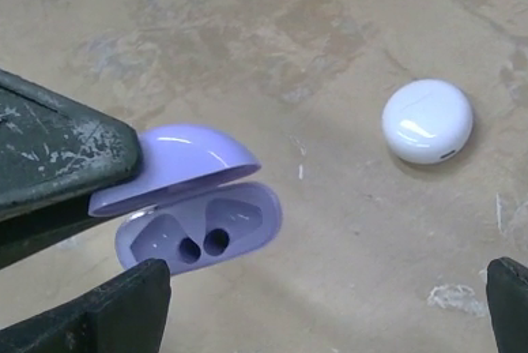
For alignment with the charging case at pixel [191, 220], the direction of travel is left.
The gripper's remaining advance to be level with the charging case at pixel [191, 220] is 0.01 meters.
